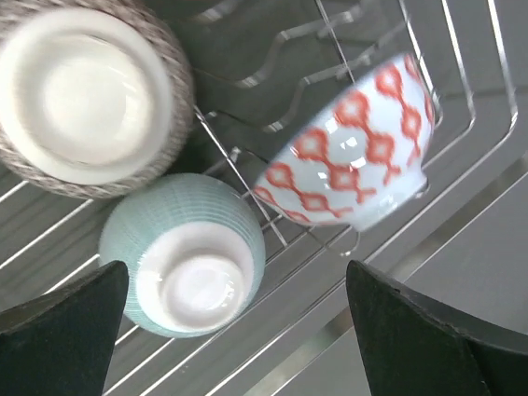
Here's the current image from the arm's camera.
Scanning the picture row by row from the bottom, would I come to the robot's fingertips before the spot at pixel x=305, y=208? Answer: Yes.
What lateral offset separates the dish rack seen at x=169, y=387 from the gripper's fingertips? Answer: 2.5 in left.
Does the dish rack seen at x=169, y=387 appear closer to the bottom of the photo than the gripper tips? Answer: Yes.
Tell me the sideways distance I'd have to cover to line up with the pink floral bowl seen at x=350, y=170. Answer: Roughly 2.1 in right for the pink floral bowl.
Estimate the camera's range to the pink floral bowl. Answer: About 6.9 in from the camera.
